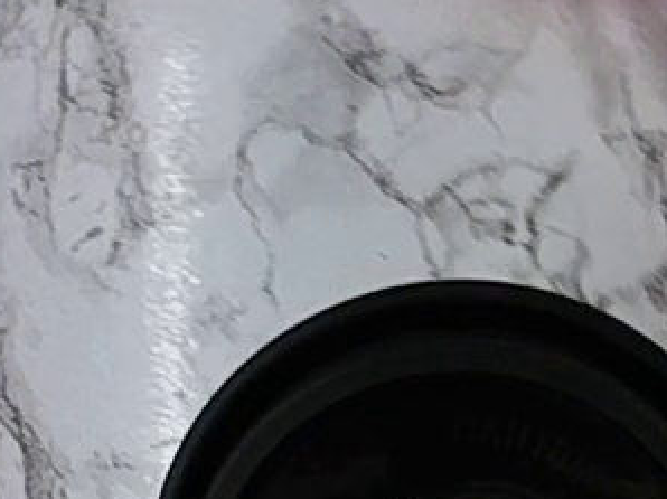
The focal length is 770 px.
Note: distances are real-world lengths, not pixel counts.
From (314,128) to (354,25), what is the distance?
1.44 inches

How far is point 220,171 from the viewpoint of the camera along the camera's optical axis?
24.0cm

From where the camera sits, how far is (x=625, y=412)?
0.293 feet

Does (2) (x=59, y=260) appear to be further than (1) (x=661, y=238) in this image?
Yes

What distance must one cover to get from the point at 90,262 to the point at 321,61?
0.098 m

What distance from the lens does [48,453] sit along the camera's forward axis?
23.5 centimetres

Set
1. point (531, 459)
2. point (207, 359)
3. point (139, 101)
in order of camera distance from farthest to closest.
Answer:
point (139, 101) → point (207, 359) → point (531, 459)

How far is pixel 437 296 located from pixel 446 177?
125 millimetres

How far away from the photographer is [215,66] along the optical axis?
24.7 centimetres

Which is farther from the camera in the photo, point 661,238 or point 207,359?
point 207,359

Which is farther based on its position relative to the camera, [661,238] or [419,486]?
[661,238]

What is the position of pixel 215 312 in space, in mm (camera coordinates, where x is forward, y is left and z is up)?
(232, 36, -19)

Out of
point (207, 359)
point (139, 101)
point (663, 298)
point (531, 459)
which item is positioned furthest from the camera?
point (139, 101)

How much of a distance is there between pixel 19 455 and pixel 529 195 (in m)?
0.183

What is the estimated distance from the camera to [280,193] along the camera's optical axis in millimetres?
234

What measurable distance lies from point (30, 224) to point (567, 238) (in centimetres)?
17.5

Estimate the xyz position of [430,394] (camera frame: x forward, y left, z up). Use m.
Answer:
(0.095, -0.012, -0.018)

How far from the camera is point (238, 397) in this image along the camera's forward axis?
105mm

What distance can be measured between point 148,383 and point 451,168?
4.42 inches

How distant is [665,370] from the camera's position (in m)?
0.095

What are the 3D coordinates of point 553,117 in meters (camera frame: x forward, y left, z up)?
(0.222, -0.065, 0.040)

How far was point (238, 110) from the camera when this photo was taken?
0.795 ft

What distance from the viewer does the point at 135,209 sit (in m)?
0.244
